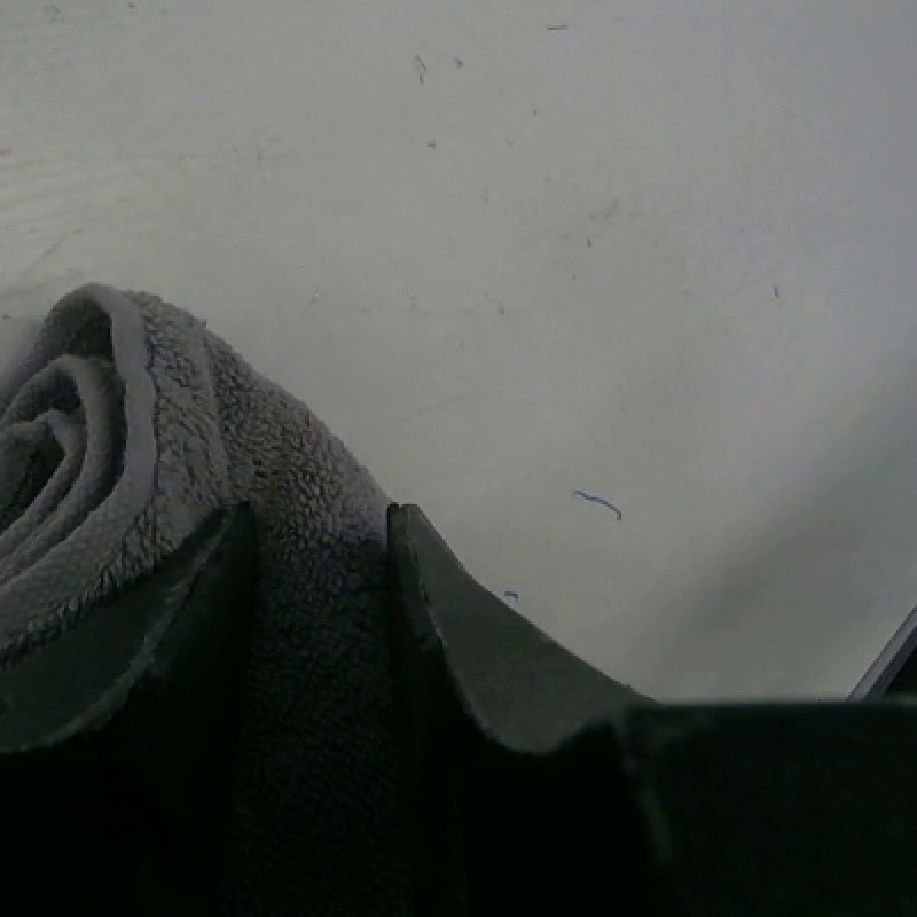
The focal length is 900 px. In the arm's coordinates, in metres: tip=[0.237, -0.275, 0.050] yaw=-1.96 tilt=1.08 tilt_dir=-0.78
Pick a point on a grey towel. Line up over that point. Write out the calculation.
Grey towel: at (129, 429)
Spot straight below the gripper: (320, 521)
Error right in the image ~ -0.032 m
Error up in the image ~ 0.014 m
Image right, in the arm's axes = (cos(yaw), sin(yaw)) = (cos(-1.96), sin(-1.96)) = (-0.379, -0.925)
Image up, in the arm's axes = (-sin(yaw), cos(yaw)) = (0.925, -0.379)
Move = error right * image right + error up * image up = -0.032 * (-0.379, -0.925) + 0.014 * (0.925, -0.379) = (0.025, 0.024) m
Target = tip + move = (0.237, -0.275) + (0.025, 0.024) = (0.262, -0.251) m
Distance to move = sqrt(0.025**2 + 0.024**2) = 0.035 m
Lined up before moving (within 0.02 m)? 0.035 >= 0.02, so no
